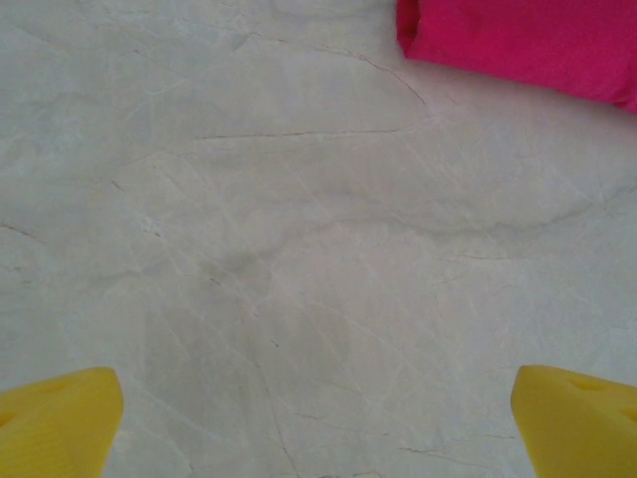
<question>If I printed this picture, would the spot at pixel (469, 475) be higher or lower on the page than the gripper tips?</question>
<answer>lower</answer>
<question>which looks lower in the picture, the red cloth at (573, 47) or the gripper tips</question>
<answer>the gripper tips</answer>
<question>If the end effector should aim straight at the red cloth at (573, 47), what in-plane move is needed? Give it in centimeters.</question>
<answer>right by 12.9, up by 7.4</answer>
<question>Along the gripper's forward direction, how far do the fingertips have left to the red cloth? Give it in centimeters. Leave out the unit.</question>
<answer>14.6</answer>
